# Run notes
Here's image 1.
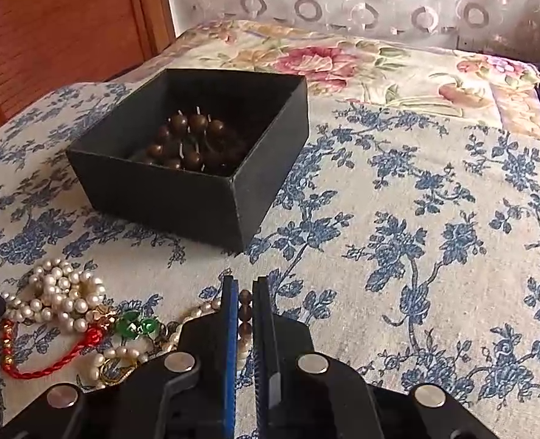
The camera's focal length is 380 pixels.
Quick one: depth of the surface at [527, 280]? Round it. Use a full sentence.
The camera depth at the surface at [527, 280] is 18 cm.
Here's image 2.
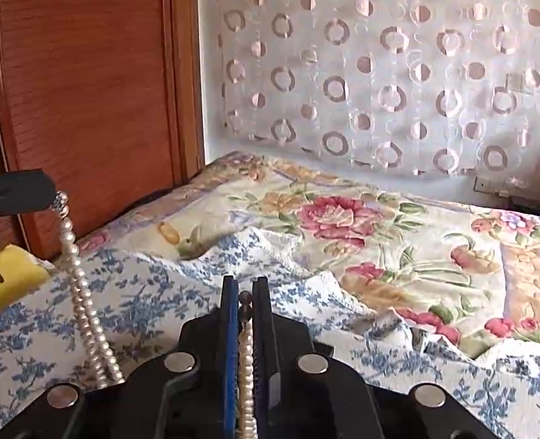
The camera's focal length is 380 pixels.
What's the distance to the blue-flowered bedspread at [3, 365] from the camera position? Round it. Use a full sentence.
From where the picture was taken, the blue-flowered bedspread at [3, 365] is about 33 cm away.
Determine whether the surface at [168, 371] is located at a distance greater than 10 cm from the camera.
No
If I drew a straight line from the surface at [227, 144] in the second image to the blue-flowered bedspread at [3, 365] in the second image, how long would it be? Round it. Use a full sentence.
The estimated distance from the blue-flowered bedspread at [3, 365] in the second image to the surface at [227, 144] in the second image is 223 cm.
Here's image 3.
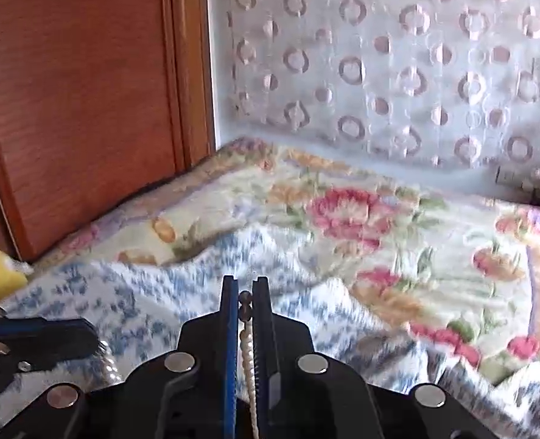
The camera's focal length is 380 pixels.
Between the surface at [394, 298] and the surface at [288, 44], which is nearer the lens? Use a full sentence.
In this photo, of the surface at [288, 44] and the surface at [394, 298], the one closer to the camera is the surface at [394, 298].
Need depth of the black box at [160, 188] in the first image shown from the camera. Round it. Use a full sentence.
The black box at [160, 188] in the first image shown is at a depth of 20 cm.
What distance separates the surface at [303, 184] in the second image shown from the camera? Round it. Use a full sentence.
In camera coordinates, the surface at [303, 184] in the second image shown has a depth of 144 cm.
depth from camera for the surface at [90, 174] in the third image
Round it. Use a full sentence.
Looking through the camera, the surface at [90, 174] in the third image is about 103 cm away.
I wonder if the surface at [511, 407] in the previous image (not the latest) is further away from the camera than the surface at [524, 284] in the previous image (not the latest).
No
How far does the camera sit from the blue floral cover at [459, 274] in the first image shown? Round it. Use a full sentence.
The camera sees the blue floral cover at [459, 274] in the first image shown at a depth of 19 cm.
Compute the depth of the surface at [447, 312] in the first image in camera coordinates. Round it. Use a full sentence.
The estimated depth of the surface at [447, 312] in the first image from the camera is 18 cm.
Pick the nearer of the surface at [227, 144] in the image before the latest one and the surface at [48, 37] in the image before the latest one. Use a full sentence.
For the surface at [227, 144] in the image before the latest one versus the surface at [48, 37] in the image before the latest one, closer to the camera is the surface at [48, 37] in the image before the latest one.
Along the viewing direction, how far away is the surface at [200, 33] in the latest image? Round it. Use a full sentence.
In camera coordinates, the surface at [200, 33] in the latest image has a depth of 200 cm.
